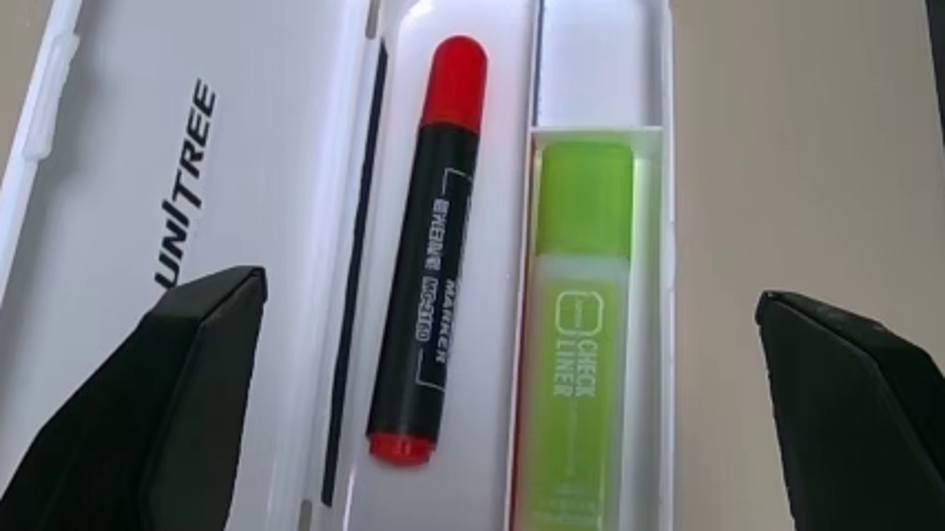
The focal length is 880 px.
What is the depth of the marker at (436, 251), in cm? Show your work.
Real size: about 1.7 cm
Endpoints: (400, 246), (461, 256)
Size in the image = sqrt((461 - 400)^2 + (256 - 246)^2) = 62 px
Distance = focal length * real size / size in the image = 880 * 1.7 / 62 = 24.1 cm
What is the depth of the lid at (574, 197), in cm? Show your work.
Real size: about 2.5 cm
Endpoints: (538, 196), (631, 200)
Size in the image = sqrt((631 - 538)^2 + (200 - 196)^2) = 93 px
Distance = focal length * real size / size in the image = 880 * 2.5 / 93 = 23.7 cm
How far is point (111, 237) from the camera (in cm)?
19.0
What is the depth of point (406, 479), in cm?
22.4
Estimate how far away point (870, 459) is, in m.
0.092
